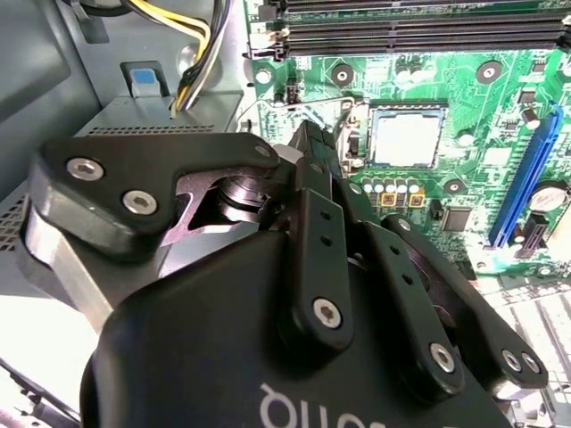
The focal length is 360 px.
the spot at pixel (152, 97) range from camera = 22.4 cm
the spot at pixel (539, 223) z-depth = 23.3 cm
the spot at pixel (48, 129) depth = 19.7 cm
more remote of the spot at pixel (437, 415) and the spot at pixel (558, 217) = the spot at pixel (558, 217)
